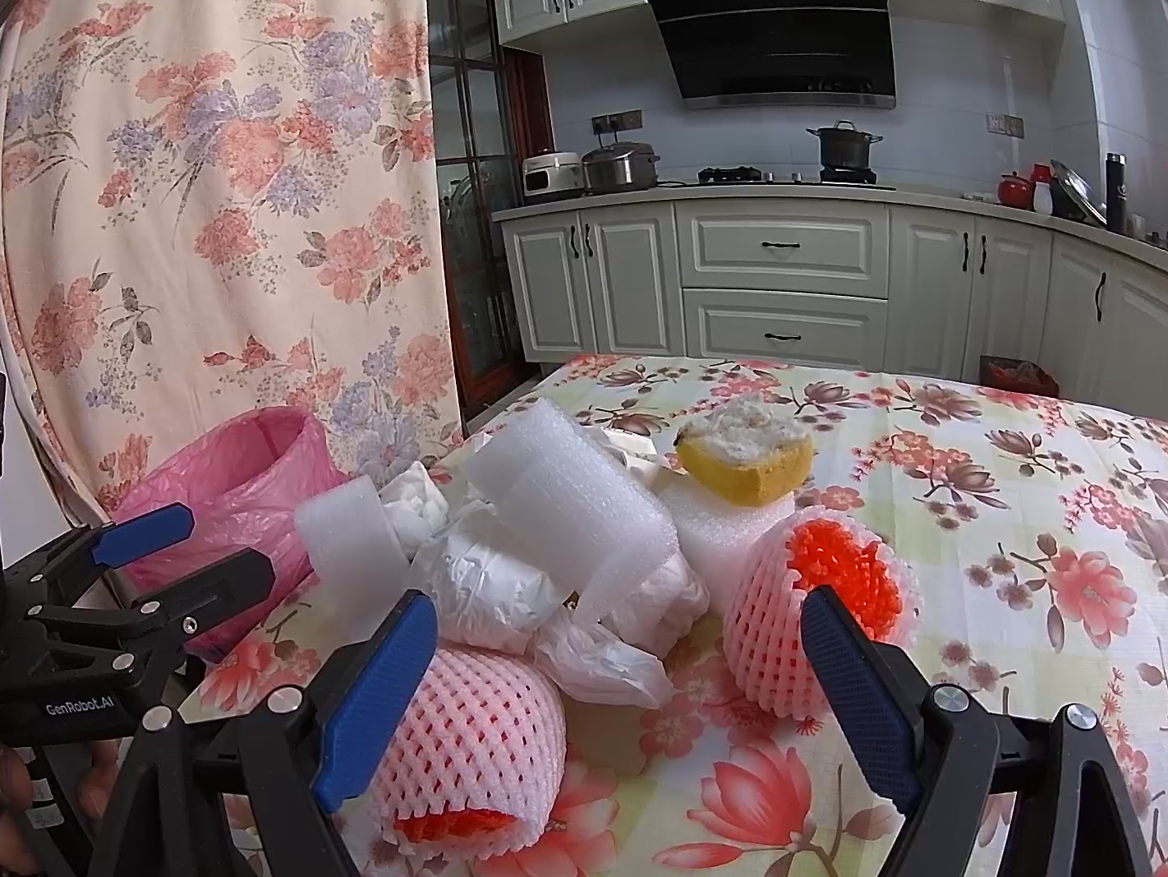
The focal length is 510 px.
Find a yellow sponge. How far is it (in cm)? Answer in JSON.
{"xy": [751, 455], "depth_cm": 24.5}
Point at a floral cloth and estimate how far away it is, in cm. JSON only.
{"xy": [724, 837], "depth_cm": 15.6}
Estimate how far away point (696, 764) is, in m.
0.188
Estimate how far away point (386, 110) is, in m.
0.586
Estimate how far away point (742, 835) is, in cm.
15.6
